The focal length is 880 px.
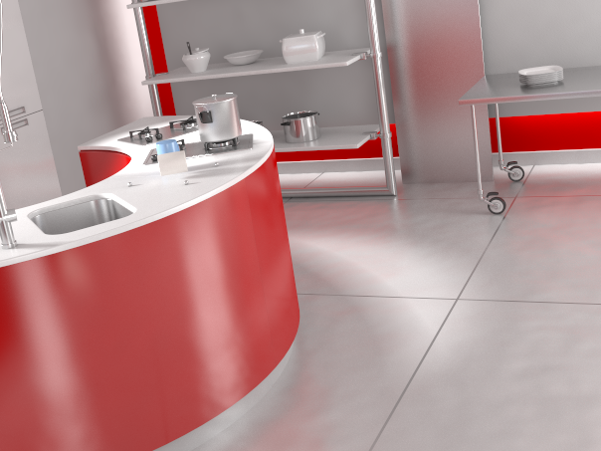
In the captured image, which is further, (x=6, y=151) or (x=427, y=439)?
(x=6, y=151)

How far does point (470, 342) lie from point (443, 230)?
1.41 m

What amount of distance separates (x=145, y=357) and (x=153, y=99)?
3.56 metres

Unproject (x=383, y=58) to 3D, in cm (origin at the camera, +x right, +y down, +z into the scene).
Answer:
(54, -109, 578)

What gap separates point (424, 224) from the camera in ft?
16.7

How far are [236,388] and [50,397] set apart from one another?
2.35 ft

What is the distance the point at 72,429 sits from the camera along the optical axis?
9.20 feet

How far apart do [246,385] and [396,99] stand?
118 inches

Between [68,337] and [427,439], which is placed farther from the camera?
[427,439]

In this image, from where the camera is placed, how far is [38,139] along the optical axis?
570 centimetres

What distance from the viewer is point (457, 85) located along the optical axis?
5.59 meters

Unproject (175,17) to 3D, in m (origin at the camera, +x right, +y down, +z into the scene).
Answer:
(-0.90, -1.49, 6.26)

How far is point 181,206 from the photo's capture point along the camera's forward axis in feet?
9.55

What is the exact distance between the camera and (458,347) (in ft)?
11.8

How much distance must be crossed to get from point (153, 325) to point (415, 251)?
2.12 meters

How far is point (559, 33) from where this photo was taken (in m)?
5.32

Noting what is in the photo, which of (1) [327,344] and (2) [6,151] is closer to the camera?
(1) [327,344]

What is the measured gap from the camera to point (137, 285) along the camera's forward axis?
2830 millimetres

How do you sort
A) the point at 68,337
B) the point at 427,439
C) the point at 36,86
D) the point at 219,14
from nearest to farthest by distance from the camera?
the point at 68,337
the point at 427,439
the point at 36,86
the point at 219,14

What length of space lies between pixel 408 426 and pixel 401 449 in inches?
5.6

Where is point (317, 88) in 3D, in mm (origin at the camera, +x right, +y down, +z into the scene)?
(117, -938, 6028)

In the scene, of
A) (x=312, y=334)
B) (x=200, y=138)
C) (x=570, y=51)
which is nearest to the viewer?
(x=200, y=138)

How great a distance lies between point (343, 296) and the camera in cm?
426
